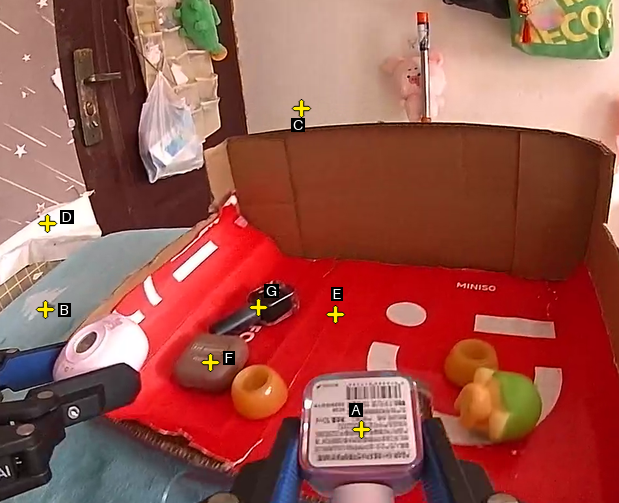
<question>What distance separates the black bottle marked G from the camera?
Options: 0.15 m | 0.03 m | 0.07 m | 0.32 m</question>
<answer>0.32 m</answer>
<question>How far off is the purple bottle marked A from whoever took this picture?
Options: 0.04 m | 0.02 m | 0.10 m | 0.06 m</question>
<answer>0.10 m</answer>
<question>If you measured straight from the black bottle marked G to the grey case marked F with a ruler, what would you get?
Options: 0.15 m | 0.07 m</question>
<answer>0.07 m</answer>
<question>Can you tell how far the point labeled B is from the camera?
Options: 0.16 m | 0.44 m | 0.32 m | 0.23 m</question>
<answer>0.44 m</answer>
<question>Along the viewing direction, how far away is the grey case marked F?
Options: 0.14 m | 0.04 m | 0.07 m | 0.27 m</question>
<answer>0.27 m</answer>
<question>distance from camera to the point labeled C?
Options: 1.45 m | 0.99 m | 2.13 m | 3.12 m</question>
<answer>1.45 m</answer>
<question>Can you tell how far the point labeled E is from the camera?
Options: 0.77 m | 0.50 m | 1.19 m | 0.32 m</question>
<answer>0.32 m</answer>
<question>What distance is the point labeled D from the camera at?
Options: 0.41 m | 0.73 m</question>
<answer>0.73 m</answer>
